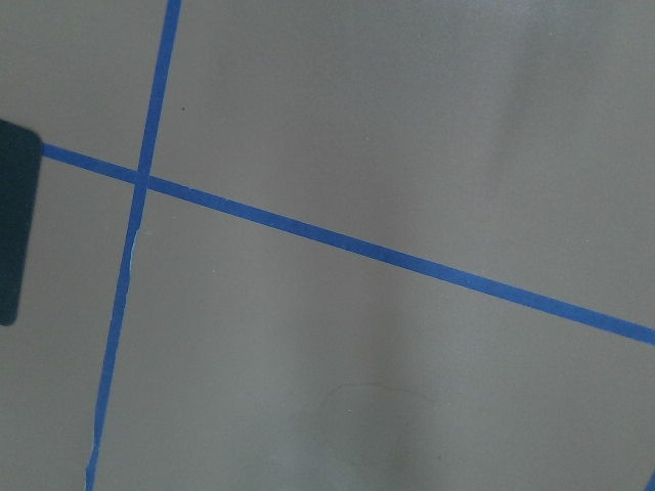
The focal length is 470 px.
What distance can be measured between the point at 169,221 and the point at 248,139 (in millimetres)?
85

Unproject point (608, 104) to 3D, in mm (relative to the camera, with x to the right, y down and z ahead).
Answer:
(165, -82, 277)

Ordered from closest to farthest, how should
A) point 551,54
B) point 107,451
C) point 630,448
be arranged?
point 551,54, point 630,448, point 107,451

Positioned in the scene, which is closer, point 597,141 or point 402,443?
point 597,141

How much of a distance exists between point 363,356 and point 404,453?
8.1 cm

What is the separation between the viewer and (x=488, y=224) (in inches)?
11.94

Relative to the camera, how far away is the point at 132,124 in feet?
1.099

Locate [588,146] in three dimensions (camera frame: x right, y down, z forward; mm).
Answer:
(157, -58, 283)

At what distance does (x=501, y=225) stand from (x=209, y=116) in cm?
20.8

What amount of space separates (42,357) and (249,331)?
185 mm

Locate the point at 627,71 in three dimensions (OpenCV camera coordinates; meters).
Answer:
(0.174, -0.100, 0.272)

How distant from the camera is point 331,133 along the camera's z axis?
12.22 inches

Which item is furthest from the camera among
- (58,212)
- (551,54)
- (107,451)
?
(107,451)

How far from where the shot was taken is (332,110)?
12.11 inches

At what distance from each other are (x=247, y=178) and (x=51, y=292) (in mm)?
191

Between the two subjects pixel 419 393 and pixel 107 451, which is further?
pixel 107 451

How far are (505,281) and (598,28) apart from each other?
159 mm

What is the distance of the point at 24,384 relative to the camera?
40.0 centimetres

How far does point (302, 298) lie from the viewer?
1.106 feet

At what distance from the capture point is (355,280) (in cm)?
32.7

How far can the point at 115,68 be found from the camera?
12.96 inches

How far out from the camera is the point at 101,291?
14.45 inches
